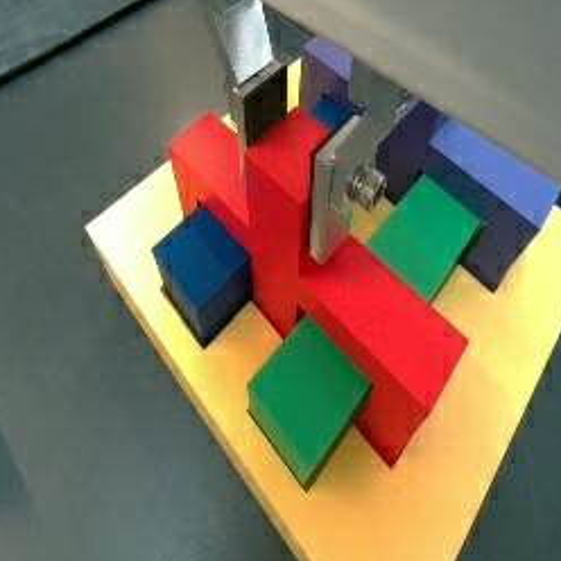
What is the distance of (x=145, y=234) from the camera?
0.211 m

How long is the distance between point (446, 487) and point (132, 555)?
0.166 meters

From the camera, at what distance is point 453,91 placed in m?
0.063

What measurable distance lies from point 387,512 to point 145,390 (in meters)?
0.155

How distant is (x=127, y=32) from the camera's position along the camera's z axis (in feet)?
1.264

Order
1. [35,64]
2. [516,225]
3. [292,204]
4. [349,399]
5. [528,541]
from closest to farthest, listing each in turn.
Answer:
[292,204] < [349,399] < [516,225] < [528,541] < [35,64]

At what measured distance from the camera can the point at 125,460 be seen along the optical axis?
210 millimetres

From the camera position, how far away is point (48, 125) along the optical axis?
0.322m

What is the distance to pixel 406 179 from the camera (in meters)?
0.217

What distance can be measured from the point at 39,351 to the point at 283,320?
175 millimetres

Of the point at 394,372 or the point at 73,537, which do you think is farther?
the point at 73,537

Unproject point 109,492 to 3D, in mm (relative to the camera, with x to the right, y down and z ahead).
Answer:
(-100, 93, 203)

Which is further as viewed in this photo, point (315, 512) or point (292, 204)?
point (315, 512)

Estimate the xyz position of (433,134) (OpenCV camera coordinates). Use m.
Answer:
(0.083, -0.059, 0.192)

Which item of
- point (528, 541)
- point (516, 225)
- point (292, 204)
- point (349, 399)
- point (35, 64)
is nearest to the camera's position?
point (292, 204)

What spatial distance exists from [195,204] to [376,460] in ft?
0.443

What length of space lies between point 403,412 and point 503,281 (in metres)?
0.116

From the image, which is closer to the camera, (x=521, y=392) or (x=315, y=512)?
(x=315, y=512)

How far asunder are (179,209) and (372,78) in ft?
0.496

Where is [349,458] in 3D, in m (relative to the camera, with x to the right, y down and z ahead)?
(0.032, 0.062, 0.165)

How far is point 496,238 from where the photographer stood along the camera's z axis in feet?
0.624

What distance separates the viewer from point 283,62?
37.1 centimetres

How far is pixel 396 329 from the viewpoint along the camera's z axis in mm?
138
